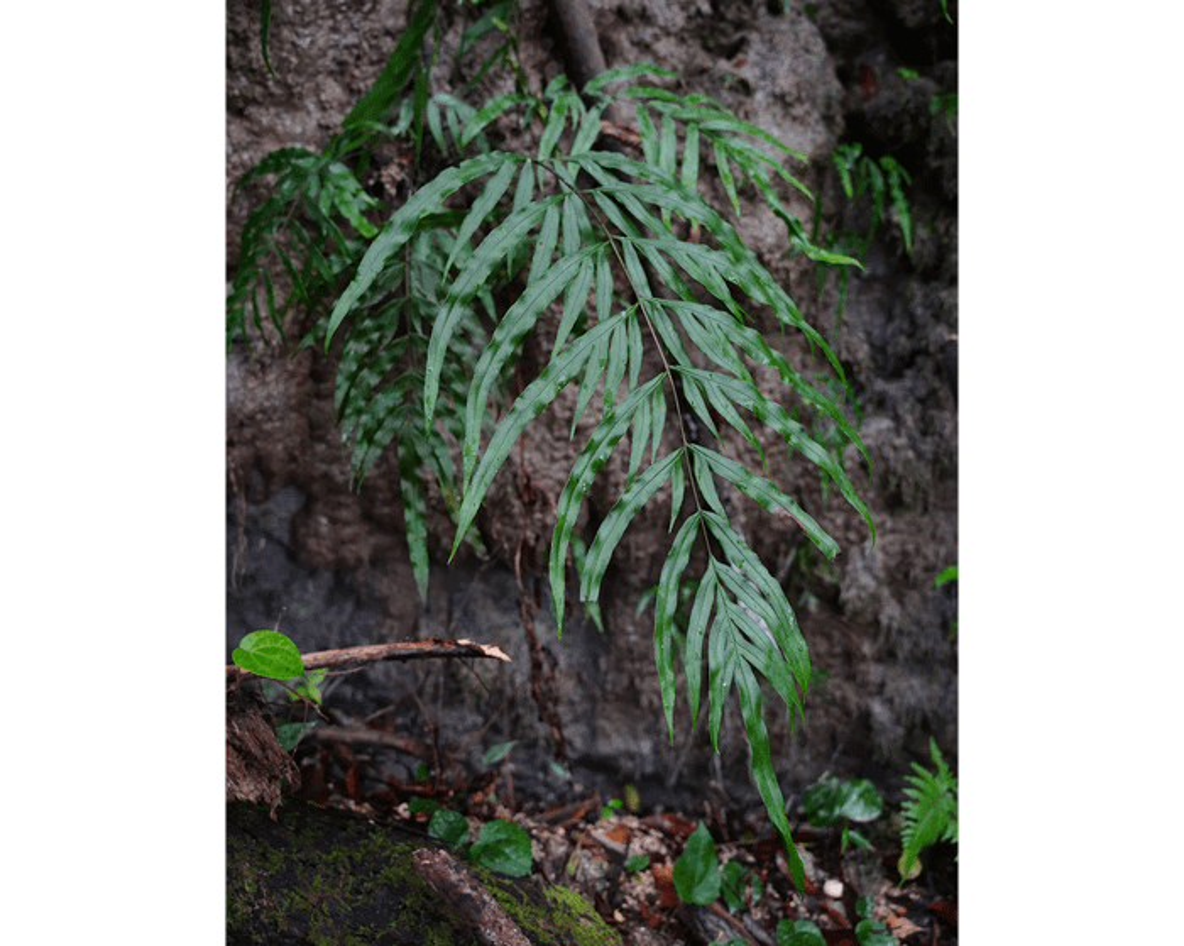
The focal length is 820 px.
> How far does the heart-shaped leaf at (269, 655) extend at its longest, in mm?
I'd put the heart-shaped leaf at (269, 655) at 47mm.
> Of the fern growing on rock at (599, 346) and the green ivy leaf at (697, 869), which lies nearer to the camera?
The fern growing on rock is closest.
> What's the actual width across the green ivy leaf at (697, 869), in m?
Somewhere near 0.038m.
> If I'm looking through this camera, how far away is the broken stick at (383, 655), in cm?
I'd say 62.3cm.
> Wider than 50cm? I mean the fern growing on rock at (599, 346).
no
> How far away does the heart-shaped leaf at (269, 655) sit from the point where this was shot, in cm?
Somewhere near 56.5cm.
